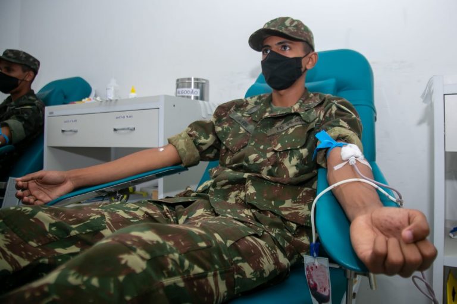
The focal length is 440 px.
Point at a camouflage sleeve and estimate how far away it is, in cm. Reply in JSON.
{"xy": [340, 125], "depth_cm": 145.7}
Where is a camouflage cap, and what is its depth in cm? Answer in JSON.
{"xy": [282, 31], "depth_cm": 165.3}
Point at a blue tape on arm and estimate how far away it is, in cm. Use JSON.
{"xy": [326, 143], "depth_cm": 134.5}
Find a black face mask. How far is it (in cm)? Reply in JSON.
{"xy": [281, 70], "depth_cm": 168.4}
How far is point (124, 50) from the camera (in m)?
2.996
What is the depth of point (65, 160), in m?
2.594
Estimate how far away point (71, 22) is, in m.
3.341
